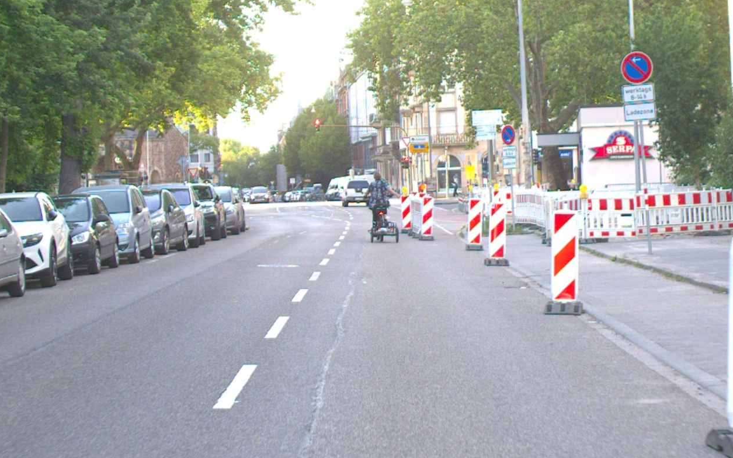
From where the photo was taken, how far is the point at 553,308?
24381 millimetres

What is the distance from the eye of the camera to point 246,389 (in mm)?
15016

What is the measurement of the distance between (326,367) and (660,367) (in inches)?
110

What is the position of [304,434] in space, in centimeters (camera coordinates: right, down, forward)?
(-38, 126, 1230)

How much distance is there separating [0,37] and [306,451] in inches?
1314

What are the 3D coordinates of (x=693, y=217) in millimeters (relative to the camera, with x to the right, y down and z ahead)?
(7457, -246, 45503)

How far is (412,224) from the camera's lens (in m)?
51.7

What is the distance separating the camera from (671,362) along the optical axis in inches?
681

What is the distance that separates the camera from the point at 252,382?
15427 mm

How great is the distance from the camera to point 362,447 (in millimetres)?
11708

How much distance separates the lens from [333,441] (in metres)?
12.0

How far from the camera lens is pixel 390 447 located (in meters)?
11.7

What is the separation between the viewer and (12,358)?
1764 cm

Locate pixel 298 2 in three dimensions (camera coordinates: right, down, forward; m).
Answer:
(-2.09, -6.98, 61.77)

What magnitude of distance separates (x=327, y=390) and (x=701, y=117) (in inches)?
1824

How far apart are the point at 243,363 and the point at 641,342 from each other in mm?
4335

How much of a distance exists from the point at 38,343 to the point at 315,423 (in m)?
7.13
